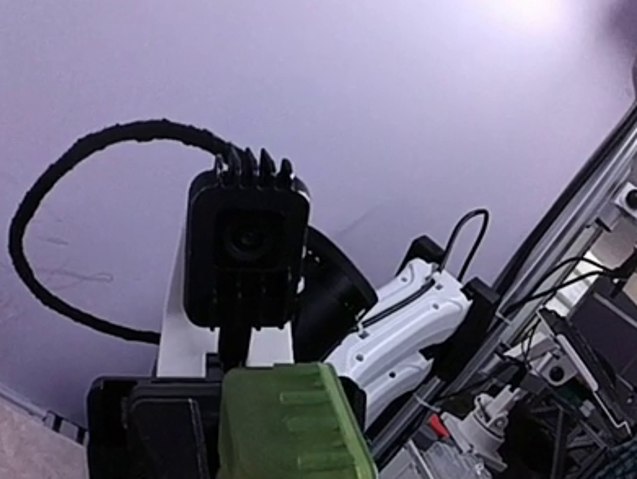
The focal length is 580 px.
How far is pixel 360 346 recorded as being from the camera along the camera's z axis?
0.39 meters

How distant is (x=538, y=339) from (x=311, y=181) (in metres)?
0.39

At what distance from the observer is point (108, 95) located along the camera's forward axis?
0.52 m

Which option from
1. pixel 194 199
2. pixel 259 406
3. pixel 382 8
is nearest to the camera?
pixel 259 406

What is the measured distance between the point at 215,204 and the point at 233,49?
41.6cm

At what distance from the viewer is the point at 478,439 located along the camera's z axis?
125.0cm

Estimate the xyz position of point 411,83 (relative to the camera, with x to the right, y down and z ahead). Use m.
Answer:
(0.094, -0.162, 0.578)

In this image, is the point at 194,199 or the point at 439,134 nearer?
the point at 194,199

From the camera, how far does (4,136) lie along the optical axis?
1.672 ft

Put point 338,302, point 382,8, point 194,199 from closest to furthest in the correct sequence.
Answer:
1. point 194,199
2. point 338,302
3. point 382,8

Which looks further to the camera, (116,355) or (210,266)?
(116,355)

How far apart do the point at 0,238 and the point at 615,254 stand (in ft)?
2.39

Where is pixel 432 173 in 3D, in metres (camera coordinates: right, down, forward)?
(0.124, -0.072, 0.618)

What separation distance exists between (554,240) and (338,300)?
0.45 metres

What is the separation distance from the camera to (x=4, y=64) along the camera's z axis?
1.597ft

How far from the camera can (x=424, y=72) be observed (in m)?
0.58

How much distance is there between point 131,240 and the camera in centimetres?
57.6

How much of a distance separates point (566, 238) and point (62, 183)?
572mm

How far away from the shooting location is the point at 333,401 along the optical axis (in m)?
0.11

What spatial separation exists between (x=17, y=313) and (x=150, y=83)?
0.941 ft

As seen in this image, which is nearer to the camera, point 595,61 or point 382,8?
point 382,8

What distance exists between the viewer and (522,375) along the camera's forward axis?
29.81 inches

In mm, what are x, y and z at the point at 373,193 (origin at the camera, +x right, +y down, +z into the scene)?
(59, -50, 611)
